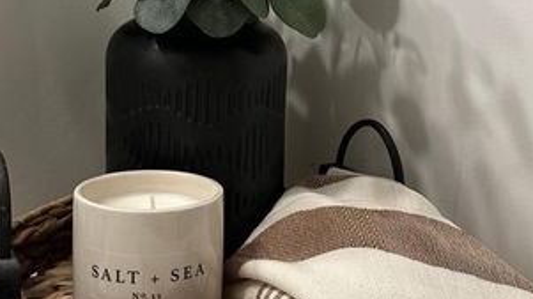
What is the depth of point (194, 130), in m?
0.631
